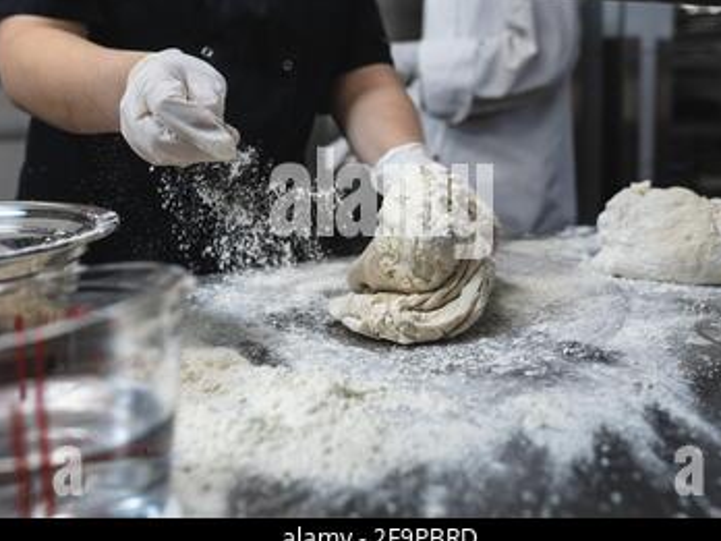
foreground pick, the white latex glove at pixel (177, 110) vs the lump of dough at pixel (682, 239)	the white latex glove
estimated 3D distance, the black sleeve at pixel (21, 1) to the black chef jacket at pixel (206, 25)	21 cm
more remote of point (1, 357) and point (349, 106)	point (349, 106)
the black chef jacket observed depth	144 cm
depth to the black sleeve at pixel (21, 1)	135 cm
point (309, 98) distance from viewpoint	156 cm
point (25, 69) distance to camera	132 cm
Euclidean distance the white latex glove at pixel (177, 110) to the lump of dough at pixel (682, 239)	56 cm
